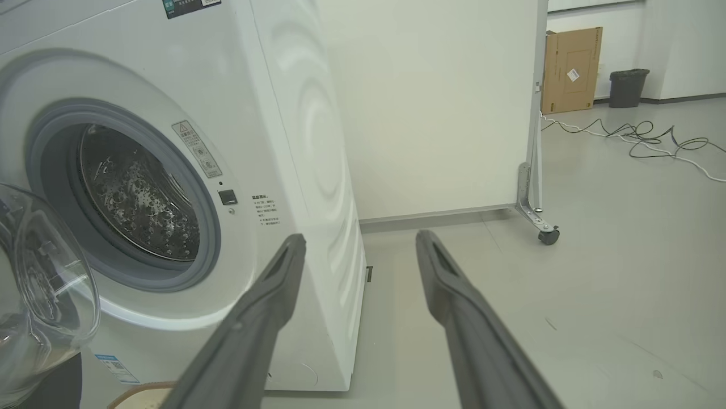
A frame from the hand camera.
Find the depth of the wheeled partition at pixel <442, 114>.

90.9 cm.

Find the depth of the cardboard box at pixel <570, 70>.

237.4 cm.

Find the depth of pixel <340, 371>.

51.6 cm.

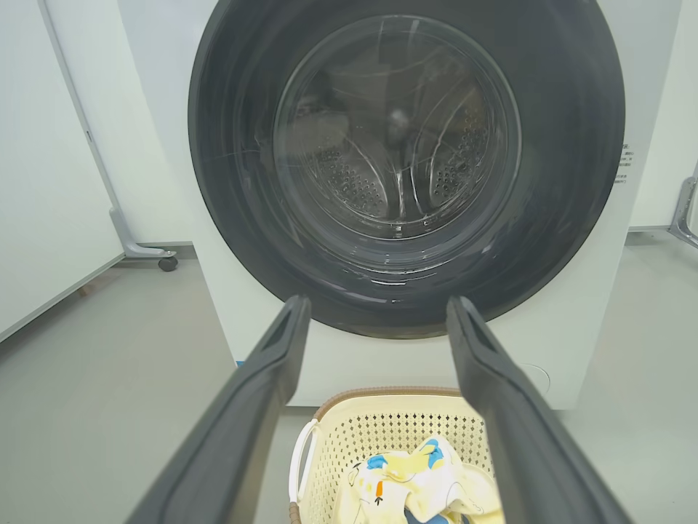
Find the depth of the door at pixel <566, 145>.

35.8 cm.

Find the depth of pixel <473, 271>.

44.5 cm.

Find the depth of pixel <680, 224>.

100.1 cm.

